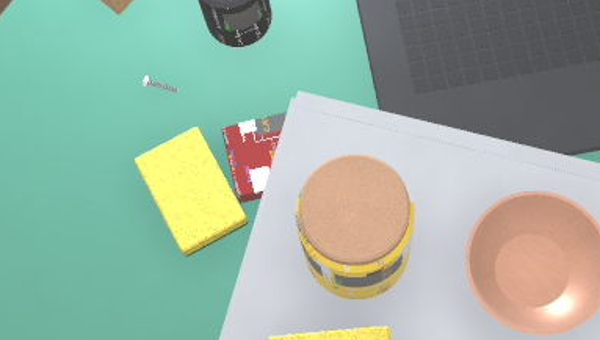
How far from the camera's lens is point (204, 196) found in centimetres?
113.2

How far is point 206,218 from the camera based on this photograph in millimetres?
1125

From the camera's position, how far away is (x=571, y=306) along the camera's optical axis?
2.651 feet

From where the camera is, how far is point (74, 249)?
1154 mm

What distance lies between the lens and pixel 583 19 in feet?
3.86

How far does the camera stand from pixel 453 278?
83.4 cm

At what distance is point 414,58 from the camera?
1.18 meters

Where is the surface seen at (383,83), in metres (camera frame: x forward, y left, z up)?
(1.171, -0.090, 0.093)

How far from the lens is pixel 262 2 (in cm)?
114.1

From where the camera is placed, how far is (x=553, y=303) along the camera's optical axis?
81.8 centimetres
